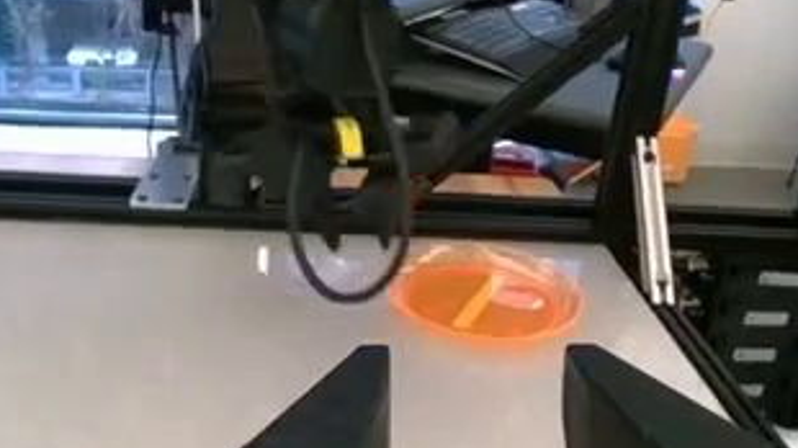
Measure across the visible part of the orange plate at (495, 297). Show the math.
Real size ~ 14.6 cm
Edge pixels: (398, 282), (579, 308)
Size in pixels = sqrt((579 - 398)**2 + (308 - 282)**2) = 183 px
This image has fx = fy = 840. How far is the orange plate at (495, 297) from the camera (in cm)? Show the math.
Distance = focal length * real size / size in pixels = 840 * 14.6 / 183 = 67.0 cm
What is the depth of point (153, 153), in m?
0.85
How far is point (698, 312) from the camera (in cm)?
83.0
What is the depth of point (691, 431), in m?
0.08
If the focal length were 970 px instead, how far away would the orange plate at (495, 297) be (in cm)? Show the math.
Distance = focal length * real size / size in pixels = 970 * 14.6 / 183 = 77.4 cm
